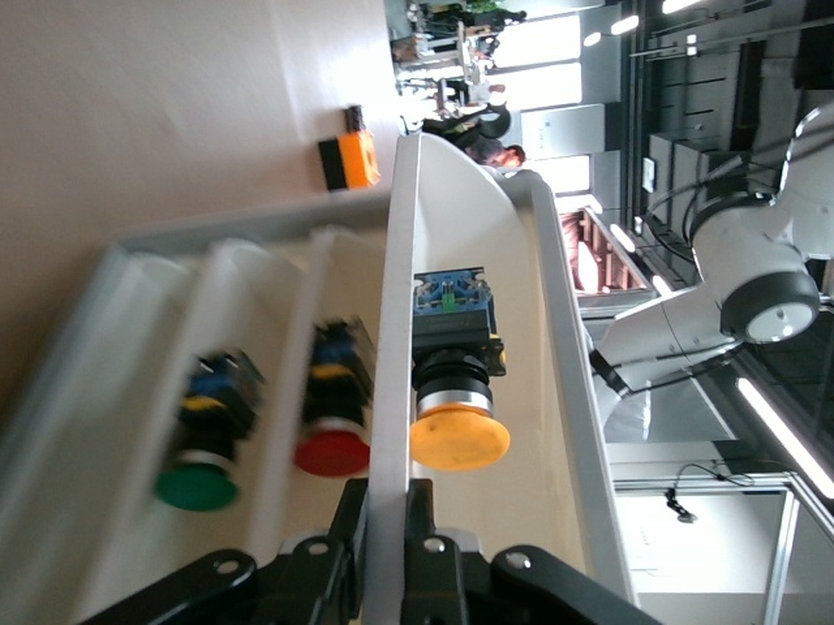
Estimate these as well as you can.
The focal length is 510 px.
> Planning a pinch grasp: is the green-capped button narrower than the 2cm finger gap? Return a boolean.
False
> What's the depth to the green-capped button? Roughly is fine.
24cm
